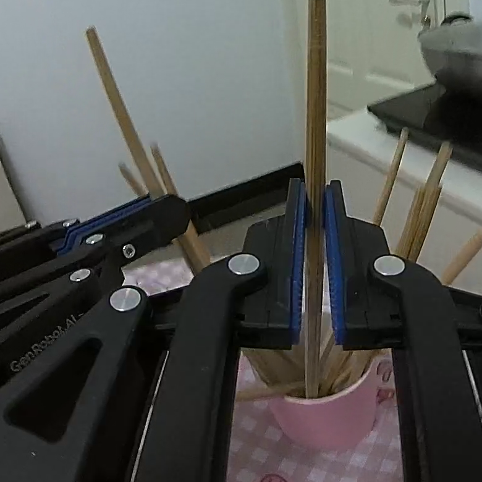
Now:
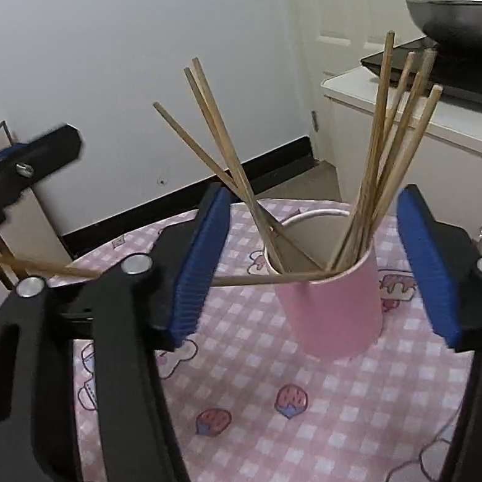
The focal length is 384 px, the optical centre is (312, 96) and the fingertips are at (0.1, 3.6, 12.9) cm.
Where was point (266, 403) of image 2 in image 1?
out of view
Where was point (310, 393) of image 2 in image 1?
out of view
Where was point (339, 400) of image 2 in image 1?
out of view
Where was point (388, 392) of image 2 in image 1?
out of view
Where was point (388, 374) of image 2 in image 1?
[379, 470]
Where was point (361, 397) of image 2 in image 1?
out of view
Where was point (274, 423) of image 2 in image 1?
out of view
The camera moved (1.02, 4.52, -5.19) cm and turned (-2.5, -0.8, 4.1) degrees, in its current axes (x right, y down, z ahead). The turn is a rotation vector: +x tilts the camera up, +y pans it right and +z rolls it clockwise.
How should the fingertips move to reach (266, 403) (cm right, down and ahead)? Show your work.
In image 1: out of view, so can't triangulate
Depth ≈ 22.6 cm
Right of the camera ≈ -3.6 cm
Down from the camera ≈ 24.0 cm
From the fingertips = (right, down, depth) - fingertips = (-3.6, 24.0, 22.6) - (0.1, 3.6, 12.9) = (-3.7, 20.4, 9.7) cm
Between the fingers? no
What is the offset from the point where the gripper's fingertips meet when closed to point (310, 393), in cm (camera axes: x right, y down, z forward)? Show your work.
In image 1: out of view, so can't triangulate
Depth ≈ 23.2 cm
Right of the camera ≈ -0.1 cm
Down from the camera ≈ 23.1 cm
From the fingertips = (right, down, depth) - fingertips = (-0.1, 23.1, 23.2) - (0.1, 3.6, 12.9) = (-0.2, 19.5, 10.3) cm
Between the fingers? no
